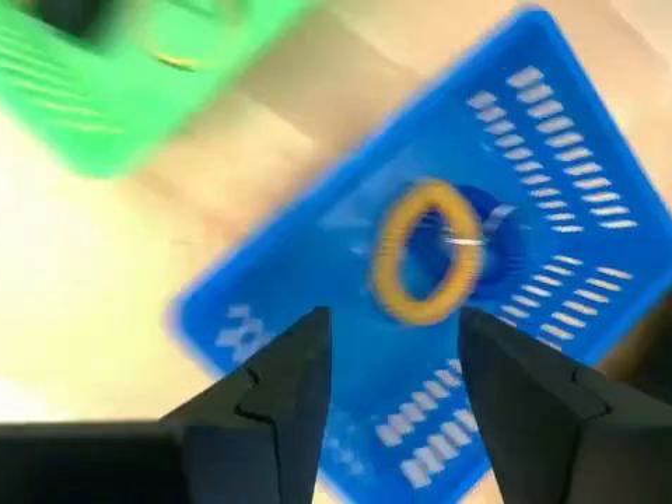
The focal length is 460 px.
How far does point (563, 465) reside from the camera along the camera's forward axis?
0.062 meters

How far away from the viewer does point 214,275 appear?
128 mm

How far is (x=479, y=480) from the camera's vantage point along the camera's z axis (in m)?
0.170

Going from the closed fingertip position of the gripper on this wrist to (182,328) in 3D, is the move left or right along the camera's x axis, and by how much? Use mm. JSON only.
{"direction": "left", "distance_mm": 58}

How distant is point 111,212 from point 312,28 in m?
0.108

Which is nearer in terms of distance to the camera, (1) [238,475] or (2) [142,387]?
(1) [238,475]

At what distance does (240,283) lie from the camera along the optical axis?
184 mm

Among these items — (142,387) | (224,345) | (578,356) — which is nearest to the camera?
(224,345)

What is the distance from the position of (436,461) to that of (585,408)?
0.135 metres

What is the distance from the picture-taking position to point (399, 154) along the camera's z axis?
19.6cm

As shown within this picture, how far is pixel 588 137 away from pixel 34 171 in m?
0.204

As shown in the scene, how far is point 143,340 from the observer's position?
0.185m

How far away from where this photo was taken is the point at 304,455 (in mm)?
77

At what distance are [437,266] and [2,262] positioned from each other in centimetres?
17.0

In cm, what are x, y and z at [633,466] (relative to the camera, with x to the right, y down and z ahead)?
(3.3, 2.4, 4.8)

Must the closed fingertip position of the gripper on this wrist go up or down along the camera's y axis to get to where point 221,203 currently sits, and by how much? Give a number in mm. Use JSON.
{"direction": "up", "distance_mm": 37}

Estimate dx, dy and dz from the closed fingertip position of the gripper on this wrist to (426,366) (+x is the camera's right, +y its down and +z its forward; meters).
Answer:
(0.026, 0.035, 0.101)

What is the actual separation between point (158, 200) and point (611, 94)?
219 mm

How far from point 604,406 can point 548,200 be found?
0.159 m

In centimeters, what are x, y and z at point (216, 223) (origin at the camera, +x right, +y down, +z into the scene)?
(-4.8, -1.2, 18.6)

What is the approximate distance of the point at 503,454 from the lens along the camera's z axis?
0.081 m

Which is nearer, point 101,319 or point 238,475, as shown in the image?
point 238,475

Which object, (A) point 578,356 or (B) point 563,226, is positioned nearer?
(A) point 578,356

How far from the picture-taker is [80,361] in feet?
0.592

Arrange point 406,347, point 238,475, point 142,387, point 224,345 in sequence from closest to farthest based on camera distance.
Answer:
point 238,475 < point 224,345 < point 142,387 < point 406,347

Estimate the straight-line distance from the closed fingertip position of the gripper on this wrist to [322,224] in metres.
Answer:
0.091

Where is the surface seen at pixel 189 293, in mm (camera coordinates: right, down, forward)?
(-40, 11, 128)
